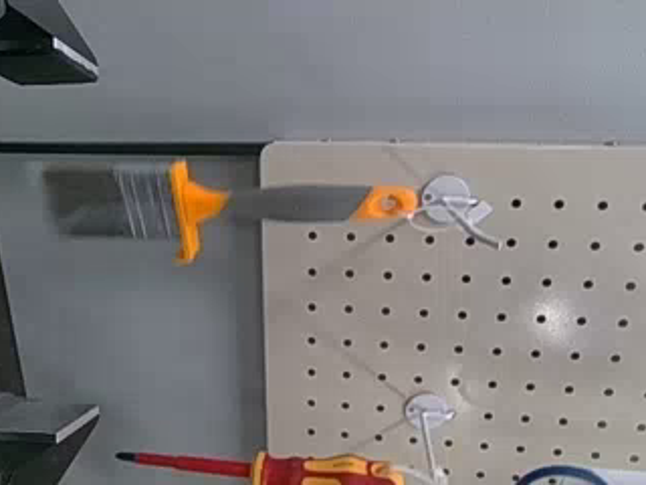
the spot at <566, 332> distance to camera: 13.0 inches
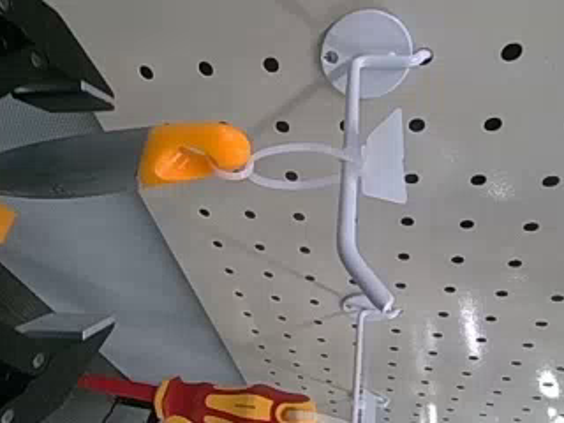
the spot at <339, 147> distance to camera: 6.9 inches
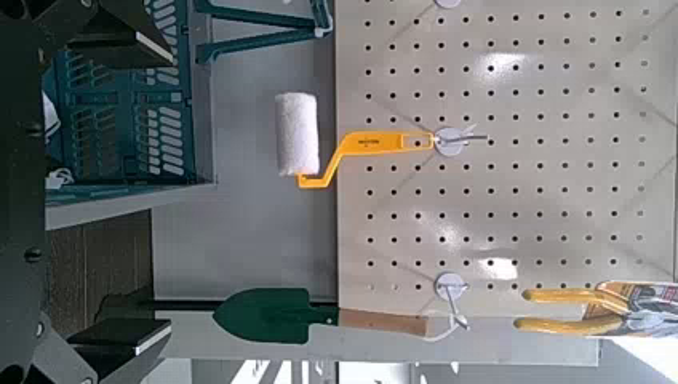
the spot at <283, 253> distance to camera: 18.2 inches
